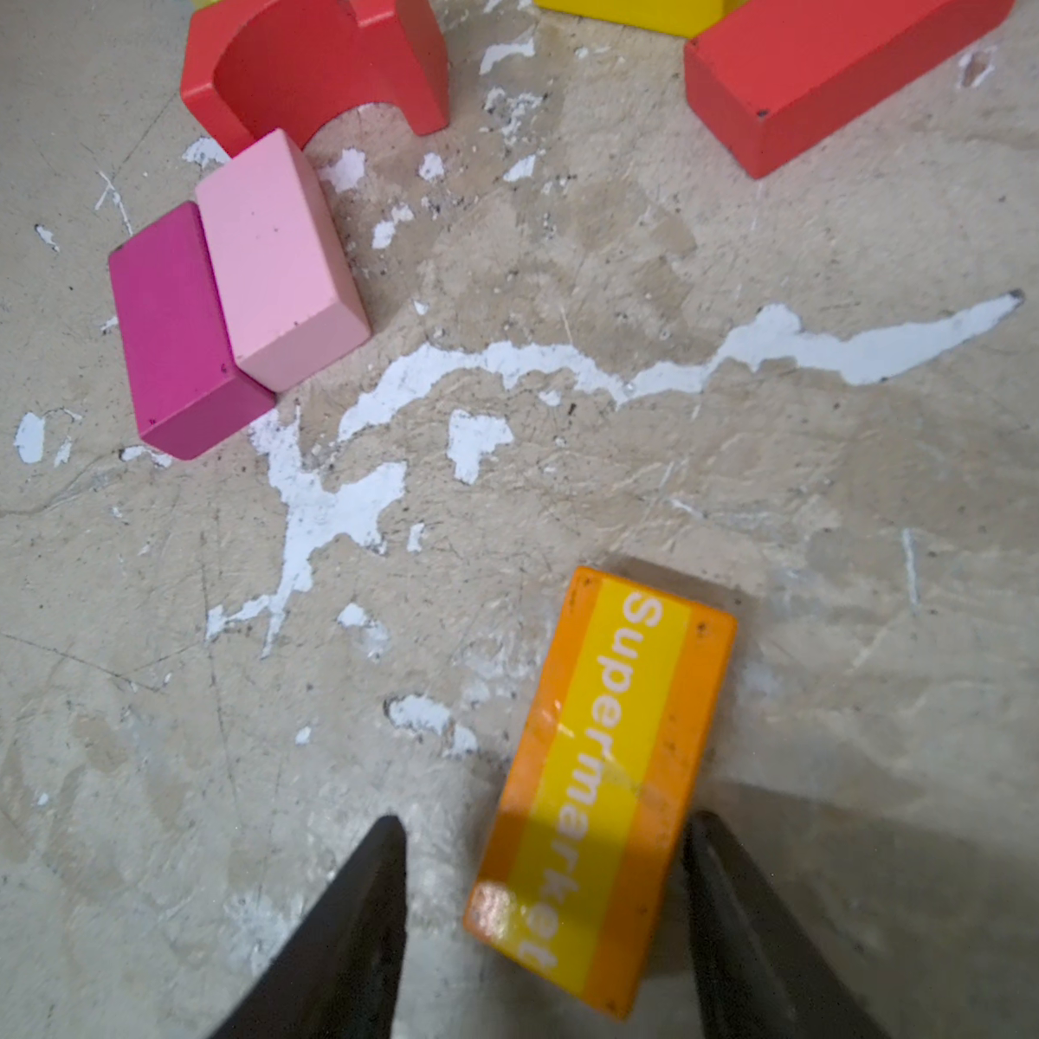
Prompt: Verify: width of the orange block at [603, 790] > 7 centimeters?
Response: no

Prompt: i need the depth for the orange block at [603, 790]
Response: 3.6 inches or so.

